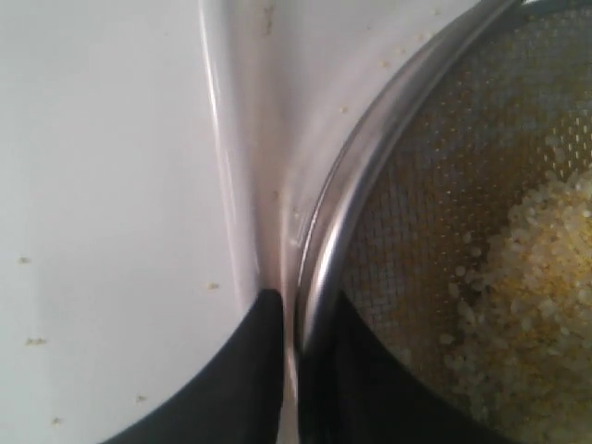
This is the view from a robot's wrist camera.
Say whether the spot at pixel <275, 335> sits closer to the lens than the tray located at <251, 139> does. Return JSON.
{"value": true}
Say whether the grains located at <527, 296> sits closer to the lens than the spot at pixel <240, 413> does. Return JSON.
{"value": false}
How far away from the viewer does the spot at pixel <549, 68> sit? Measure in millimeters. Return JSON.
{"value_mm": 128}
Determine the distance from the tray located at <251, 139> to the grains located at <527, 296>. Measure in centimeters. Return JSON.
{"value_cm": 9.2}
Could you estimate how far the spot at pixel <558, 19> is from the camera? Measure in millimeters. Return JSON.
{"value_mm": 127}
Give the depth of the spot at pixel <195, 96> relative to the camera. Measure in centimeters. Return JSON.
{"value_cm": 12.6}
